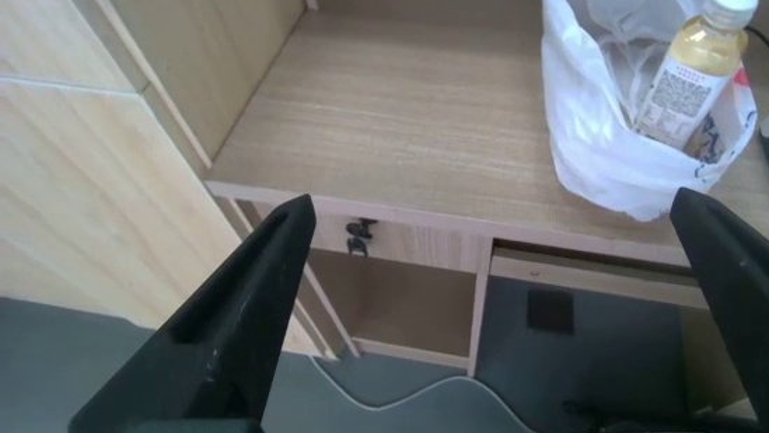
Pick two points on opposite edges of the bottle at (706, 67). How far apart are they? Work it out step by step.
Physical size ≈ 5.9 cm
Edges: (670, 49), (730, 79)
Size in pixels = sqrt((730 - 670)^2 + (79 - 49)^2) = 67 px
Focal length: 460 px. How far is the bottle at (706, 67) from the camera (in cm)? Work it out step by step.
Distance = focal length * physical size / size in pixels = 460 * 5.9 / 67 = 40.5 cm
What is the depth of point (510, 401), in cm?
101.5
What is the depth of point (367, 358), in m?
1.074
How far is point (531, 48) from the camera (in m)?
0.605
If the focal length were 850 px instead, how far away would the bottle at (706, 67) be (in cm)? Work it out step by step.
Distance = focal length * physical size / size in pixels = 850 * 5.9 / 67 = 74.9 cm
